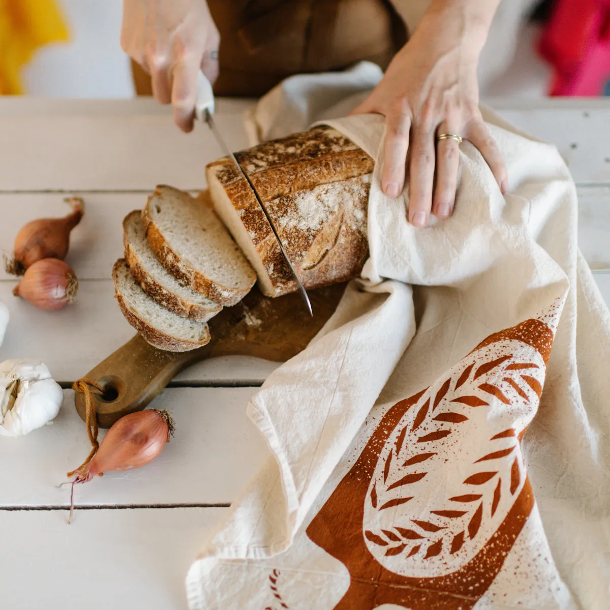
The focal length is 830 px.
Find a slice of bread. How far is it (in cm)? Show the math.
Pixel: (196, 246)
Edges: (151, 195), (243, 298)
Size in the image = √((243 − 151)² + (298 − 195)²) = 138 px
True size ≈ 10.5 cm
Depth = focal length × true size / size in the image = 830 × 10.5 / 138 = 63.2 cm
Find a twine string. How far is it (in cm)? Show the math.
Pixel: (89, 417)
Edges: (81, 472), (89, 379)
Size in the image = √((89 − 81)² + (472 − 379)²) = 93 px
True size ≈ 6.6 cm
Depth = focal length × true size / size in the image = 830 × 6.6 / 93 = 58.9 cm
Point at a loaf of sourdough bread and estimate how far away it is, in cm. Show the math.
Pixel: (298, 207)
Edges: (253, 147), (350, 278)
Size in the image = √((350 − 253)² + (278 − 147)²) = 163 px
True size ≈ 12.0 cm
Depth = focal length × true size / size in the image = 830 × 12.0 / 163 = 61.1 cm
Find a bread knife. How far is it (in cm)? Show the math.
Pixel: (206, 117)
Edges: (197, 79), (312, 314)
Size in the image = √((312 − 197)² + (314 − 79)²) = 262 px
True size ≈ 20.4 cm
Depth = focal length × true size / size in the image = 830 × 20.4 / 262 = 64.6 cm
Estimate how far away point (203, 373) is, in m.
0.64
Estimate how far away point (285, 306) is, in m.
0.65
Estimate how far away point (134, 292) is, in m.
0.61
